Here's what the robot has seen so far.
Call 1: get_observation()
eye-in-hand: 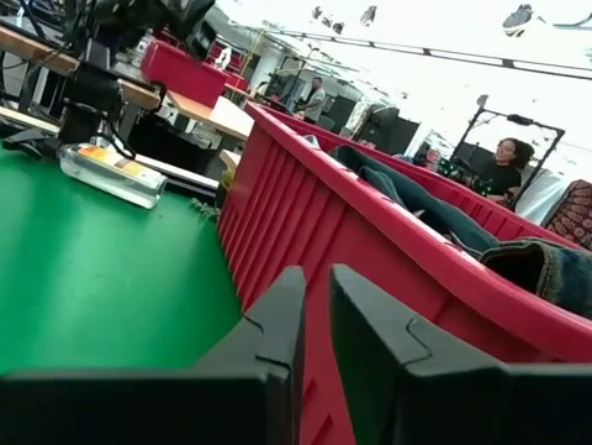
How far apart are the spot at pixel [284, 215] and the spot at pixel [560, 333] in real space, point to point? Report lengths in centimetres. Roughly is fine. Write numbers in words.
Twenty-seven centimetres.
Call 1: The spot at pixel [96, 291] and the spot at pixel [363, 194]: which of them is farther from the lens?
The spot at pixel [96, 291].
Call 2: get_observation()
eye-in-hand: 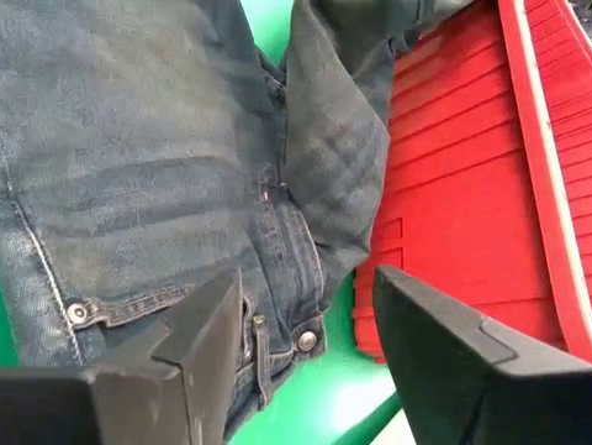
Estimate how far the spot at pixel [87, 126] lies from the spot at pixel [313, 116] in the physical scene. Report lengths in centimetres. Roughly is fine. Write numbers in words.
Sixteen centimetres.
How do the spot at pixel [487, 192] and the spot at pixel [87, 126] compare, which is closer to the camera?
The spot at pixel [87, 126].
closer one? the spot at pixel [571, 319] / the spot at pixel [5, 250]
The spot at pixel [5, 250].
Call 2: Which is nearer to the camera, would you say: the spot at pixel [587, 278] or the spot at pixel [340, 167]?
The spot at pixel [340, 167].
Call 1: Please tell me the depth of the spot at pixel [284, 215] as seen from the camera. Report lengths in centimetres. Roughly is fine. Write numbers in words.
Thirty-nine centimetres.
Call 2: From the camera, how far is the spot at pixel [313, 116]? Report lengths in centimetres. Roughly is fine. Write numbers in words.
Thirty centimetres.
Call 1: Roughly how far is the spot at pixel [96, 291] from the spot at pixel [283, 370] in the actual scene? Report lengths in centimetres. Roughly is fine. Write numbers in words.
Thirty-nine centimetres.
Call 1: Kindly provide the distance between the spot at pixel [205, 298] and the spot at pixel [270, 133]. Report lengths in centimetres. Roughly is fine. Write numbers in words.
Twenty-two centimetres.
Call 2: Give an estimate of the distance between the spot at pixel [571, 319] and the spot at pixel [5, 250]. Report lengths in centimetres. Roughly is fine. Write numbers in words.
Thirty-four centimetres.
